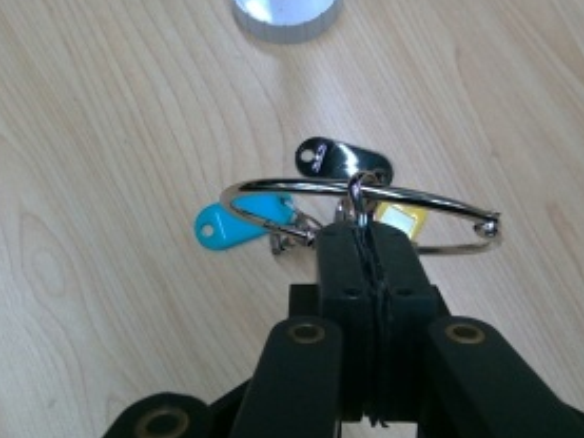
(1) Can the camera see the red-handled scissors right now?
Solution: No
(2) Find the depth of pixel x=401, y=327. [centimetres]
Solution: 7.8
(3) Does the photo show a black tag?
Solution: Yes
